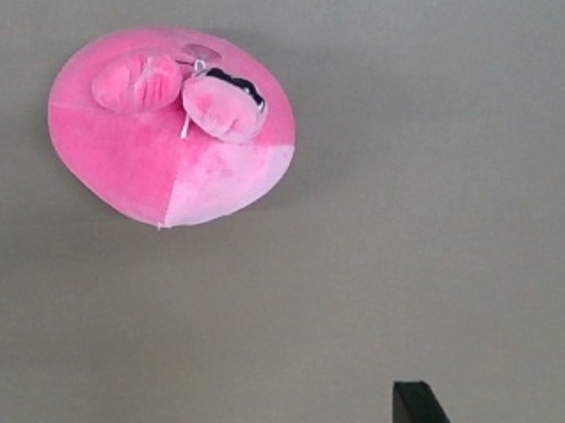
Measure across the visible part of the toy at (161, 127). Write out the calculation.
Actual span ≈ 18.5 cm
Endpoints: (51, 133), (294, 120)
Span in the image = √((294 − 51)² + (133 − 120)²) = 243 px
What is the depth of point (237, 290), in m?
0.63
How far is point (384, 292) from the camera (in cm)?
62.9
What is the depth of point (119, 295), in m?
0.63
